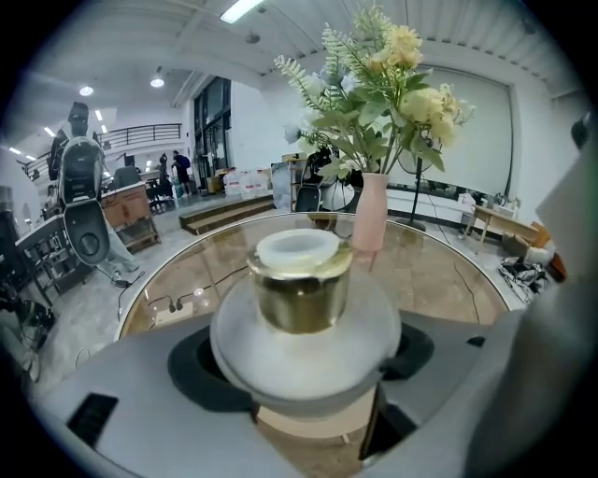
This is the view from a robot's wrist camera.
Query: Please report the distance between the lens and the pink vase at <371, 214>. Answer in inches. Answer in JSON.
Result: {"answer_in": 8}
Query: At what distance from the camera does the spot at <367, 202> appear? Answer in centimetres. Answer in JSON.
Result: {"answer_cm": 21}
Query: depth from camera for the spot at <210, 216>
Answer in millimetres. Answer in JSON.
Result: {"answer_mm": 1862}
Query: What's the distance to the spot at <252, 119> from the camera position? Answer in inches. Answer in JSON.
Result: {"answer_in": 103}
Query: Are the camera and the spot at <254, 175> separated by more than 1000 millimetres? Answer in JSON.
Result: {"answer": true}
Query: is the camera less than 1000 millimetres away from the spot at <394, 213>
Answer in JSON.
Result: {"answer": false}
